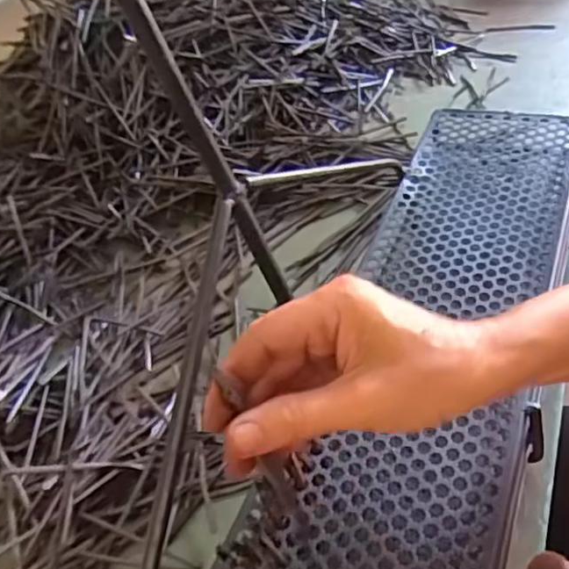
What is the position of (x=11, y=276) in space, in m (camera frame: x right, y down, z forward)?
(-0.261, -0.009, 0.718)

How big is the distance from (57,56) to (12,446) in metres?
0.457

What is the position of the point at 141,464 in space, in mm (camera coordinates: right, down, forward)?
(-93, 128, 482)

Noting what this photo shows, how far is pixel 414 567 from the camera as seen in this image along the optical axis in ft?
1.020

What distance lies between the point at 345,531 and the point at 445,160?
33.6 centimetres

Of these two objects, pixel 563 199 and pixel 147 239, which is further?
pixel 147 239

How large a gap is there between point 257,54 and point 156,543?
2.090 feet

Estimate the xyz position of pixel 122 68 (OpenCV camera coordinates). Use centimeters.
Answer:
(-17.2, -24.9, 78.6)

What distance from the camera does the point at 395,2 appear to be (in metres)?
0.948

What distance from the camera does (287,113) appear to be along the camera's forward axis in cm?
75.6

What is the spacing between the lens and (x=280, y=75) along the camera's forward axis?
77.6cm

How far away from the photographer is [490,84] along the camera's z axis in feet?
2.537

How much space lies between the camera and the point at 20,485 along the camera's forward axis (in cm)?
49.7

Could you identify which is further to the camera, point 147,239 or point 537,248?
point 147,239

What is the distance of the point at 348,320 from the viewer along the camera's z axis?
0.874 feet

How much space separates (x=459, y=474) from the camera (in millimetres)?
339

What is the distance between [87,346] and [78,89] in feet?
1.122

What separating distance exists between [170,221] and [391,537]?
0.465 metres

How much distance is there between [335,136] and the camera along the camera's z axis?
0.726 m

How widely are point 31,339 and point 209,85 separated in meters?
0.354
